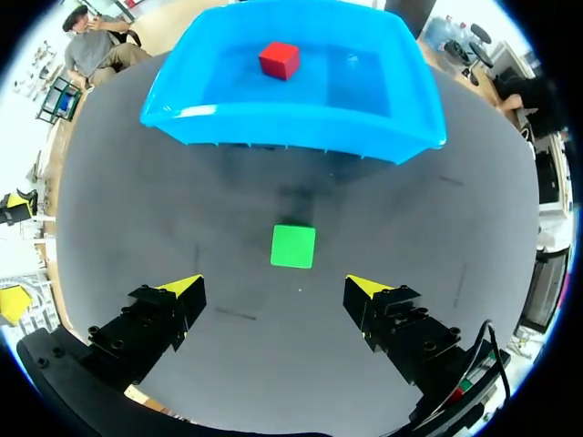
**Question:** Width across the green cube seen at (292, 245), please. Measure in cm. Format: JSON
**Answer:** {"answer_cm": 2.9}

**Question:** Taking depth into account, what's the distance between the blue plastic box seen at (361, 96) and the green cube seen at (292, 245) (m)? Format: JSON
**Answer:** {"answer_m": 0.162}

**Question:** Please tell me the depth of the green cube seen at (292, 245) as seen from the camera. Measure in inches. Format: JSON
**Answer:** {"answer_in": 5.3}

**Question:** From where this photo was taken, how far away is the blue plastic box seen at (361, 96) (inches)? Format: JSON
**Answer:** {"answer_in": 6.3}

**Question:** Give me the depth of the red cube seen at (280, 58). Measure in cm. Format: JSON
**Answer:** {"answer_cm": 13.9}

